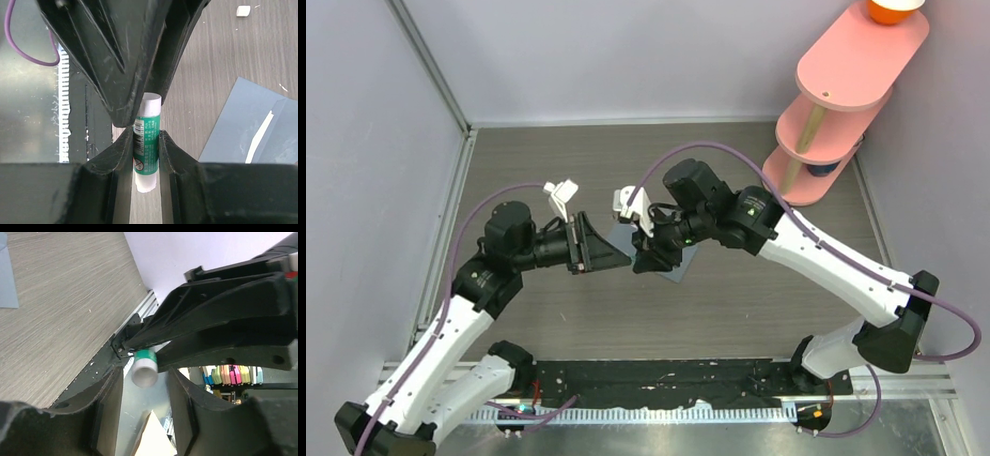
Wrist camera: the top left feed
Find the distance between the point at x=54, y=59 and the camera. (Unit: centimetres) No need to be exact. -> 44cm
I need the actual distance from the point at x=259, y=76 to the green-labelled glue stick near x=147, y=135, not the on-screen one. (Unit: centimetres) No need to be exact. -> 37cm
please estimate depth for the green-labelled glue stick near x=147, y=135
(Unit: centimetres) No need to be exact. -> 13cm
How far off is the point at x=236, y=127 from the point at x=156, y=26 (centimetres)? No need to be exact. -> 36cm
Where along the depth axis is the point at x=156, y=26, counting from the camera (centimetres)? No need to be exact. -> 8cm
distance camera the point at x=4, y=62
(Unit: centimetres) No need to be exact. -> 45cm
